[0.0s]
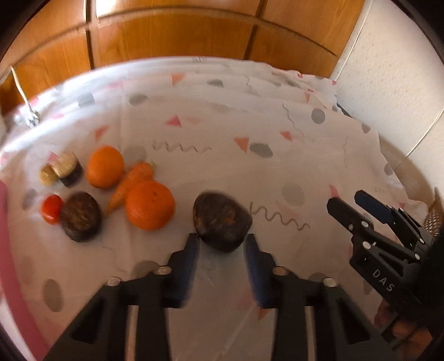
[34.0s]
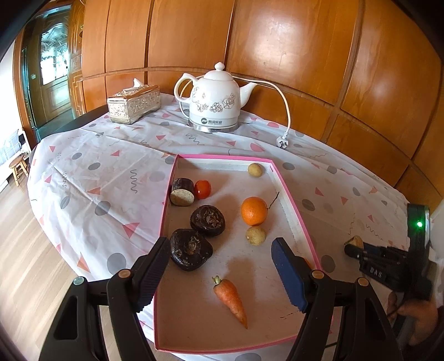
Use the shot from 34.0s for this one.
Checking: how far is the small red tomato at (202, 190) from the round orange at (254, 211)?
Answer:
about 81 millimeters
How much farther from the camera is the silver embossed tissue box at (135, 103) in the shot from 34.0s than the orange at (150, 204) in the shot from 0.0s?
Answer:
321 millimeters
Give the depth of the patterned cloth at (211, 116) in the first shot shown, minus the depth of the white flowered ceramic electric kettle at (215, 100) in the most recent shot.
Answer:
-161 millimeters
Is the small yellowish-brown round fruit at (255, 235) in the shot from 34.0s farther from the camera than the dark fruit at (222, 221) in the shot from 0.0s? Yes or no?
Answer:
yes
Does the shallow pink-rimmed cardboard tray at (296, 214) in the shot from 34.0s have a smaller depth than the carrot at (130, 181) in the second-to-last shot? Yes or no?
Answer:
no
